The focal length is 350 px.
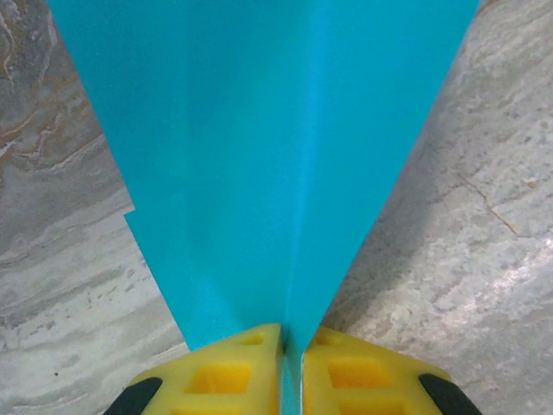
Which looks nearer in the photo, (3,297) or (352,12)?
(352,12)

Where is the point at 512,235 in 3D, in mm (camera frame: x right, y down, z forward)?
(59, 7, 86)

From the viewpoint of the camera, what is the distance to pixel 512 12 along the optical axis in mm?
85

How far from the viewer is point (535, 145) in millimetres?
85

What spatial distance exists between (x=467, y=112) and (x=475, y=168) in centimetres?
1.4

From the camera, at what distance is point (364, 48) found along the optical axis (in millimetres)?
81

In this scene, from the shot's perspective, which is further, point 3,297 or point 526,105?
point 3,297

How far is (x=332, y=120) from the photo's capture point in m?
0.083

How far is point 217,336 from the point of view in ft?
0.305

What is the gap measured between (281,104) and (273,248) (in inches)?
1.39

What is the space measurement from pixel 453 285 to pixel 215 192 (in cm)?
6.5

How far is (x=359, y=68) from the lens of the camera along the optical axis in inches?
3.19

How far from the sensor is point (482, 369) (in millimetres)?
87

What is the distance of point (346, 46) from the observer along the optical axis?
0.082 m

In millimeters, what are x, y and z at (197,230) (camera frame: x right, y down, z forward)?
(-20, 6, 91)

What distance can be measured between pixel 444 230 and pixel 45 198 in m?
0.112

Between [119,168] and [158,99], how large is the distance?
2.2 cm

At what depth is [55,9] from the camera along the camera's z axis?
0.101m

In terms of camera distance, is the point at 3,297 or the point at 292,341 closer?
the point at 292,341

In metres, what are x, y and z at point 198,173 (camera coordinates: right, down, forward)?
(-0.020, -0.009, 0.090)
